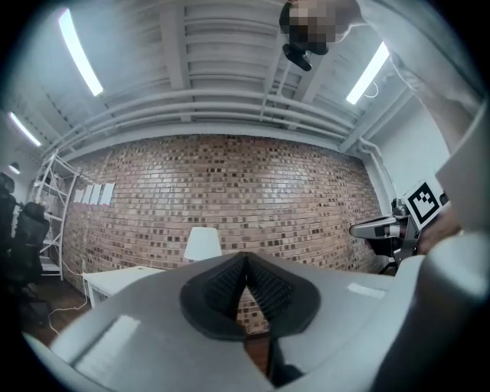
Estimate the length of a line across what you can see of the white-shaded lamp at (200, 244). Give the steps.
Actual size ≈ 16.9 cm
Edge pixels: (187, 244), (219, 244)
Size in pixels = 219 − 187 = 32 px
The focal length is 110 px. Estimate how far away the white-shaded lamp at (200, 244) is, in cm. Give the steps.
Depth = focal length × actual size ÷ size in pixels = 110 × 16.9 ÷ 32 = 58.1 cm
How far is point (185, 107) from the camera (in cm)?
113.6
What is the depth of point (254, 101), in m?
1.414
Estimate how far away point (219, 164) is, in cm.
128.2
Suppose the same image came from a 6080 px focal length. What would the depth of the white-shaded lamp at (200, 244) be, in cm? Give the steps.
Depth = focal length × actual size ÷ size in pixels = 6080 × 16.9 ÷ 32 = 3211.0 cm
